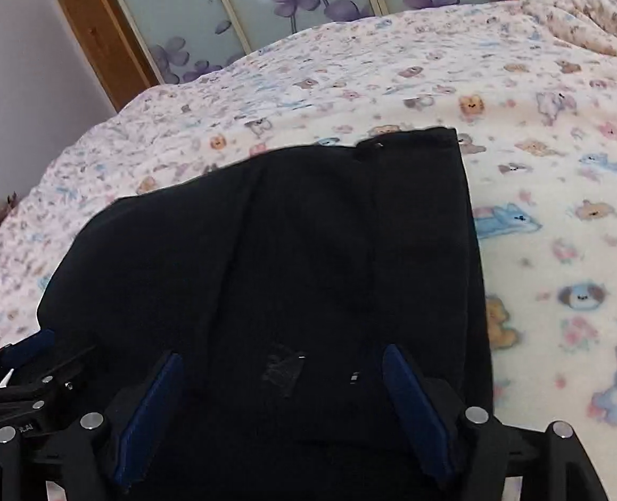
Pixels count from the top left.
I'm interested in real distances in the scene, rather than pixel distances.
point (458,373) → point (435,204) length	0.072 meters
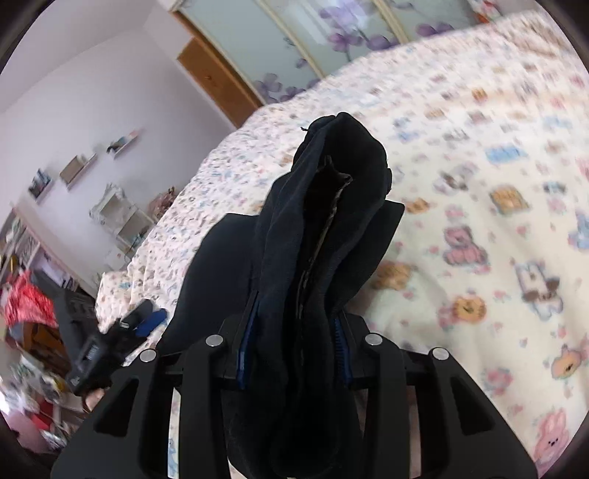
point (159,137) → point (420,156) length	3.028 meters
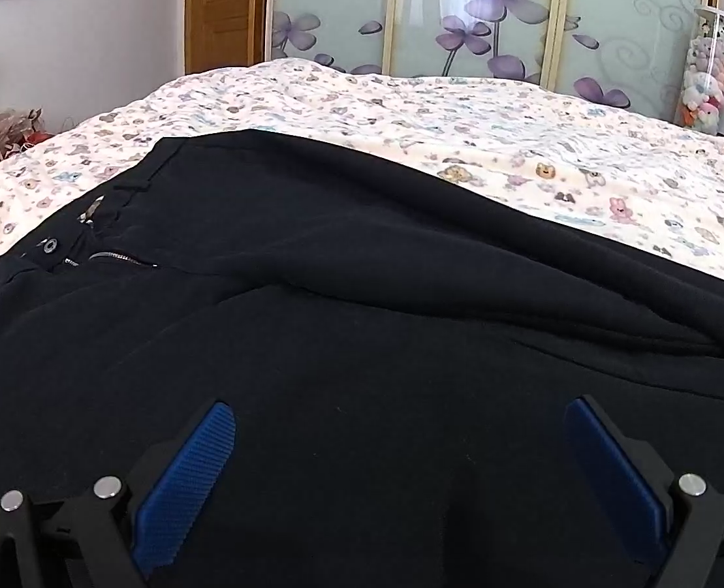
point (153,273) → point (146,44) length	3.144 meters
